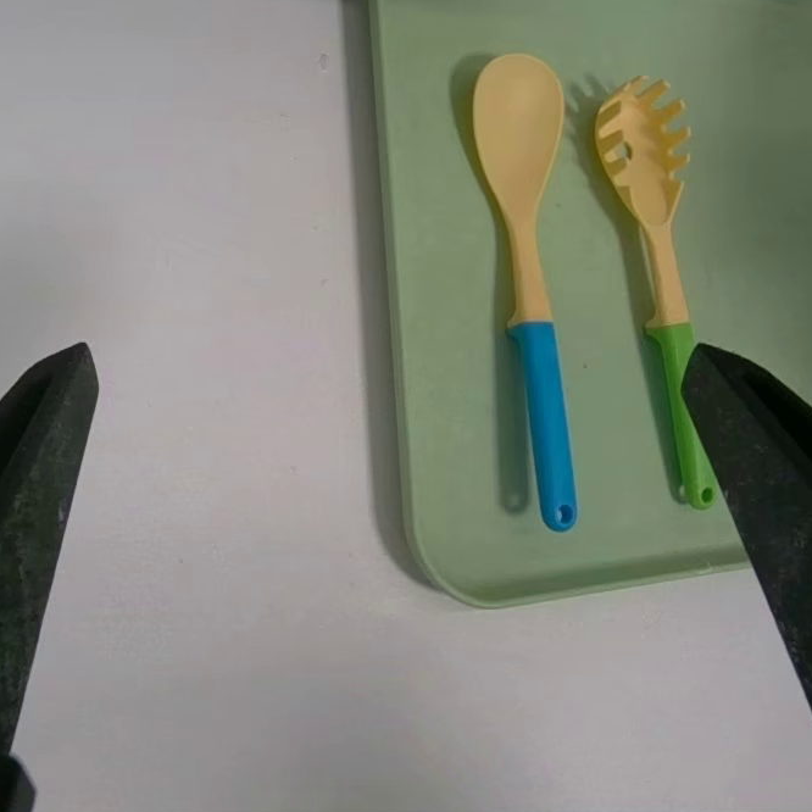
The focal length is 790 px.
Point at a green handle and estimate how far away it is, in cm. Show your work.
Position in the image: (695, 493)
Endpoints: (669, 325), (708, 507)
Size in the image = √((708 − 669)² + (507 − 325)²) = 186 px
True size ≈ 7.7 cm
Distance from the camera = focal length × true size / size in the image = 790 × 7.7 / 186 = 32.7 cm
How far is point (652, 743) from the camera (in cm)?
31.3
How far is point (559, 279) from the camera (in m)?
0.313
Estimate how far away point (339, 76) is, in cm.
28.8
